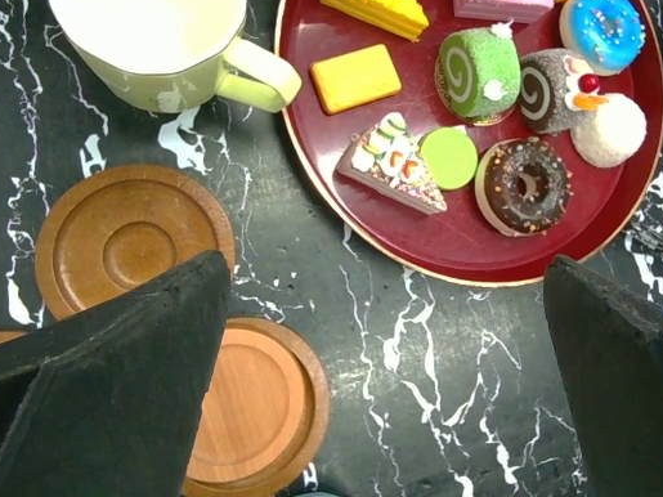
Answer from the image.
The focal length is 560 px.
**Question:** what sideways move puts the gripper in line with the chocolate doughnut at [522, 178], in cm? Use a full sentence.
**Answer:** The arm's lateral step to align the jaws with the chocolate doughnut at [522, 178] is 9.5cm right.

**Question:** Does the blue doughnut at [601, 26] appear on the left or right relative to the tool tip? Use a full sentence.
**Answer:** For alignment with the blue doughnut at [601, 26], the direction of travel is right.

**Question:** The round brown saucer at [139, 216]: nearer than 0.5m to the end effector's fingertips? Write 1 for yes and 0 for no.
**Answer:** 1

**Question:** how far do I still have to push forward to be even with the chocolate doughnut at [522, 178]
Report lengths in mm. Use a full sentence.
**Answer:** Along the gripper's pointing direction, the chocolate doughnut at [522, 178] lies ahead of the fingertips by 184mm.

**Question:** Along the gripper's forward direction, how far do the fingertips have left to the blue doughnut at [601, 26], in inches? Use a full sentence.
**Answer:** Along where the gripper points, the separation between its tips and the blue doughnut at [601, 26] is 10.9in.

